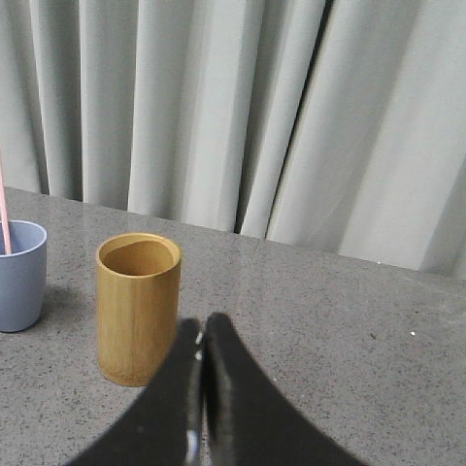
From this photo, how wide is the bamboo cylinder at (139,264)? (Unit: inches) 2.9 inches
Measure the bamboo cylinder at (139,264) for me, longest side. (Unit: inches) 5.9 inches
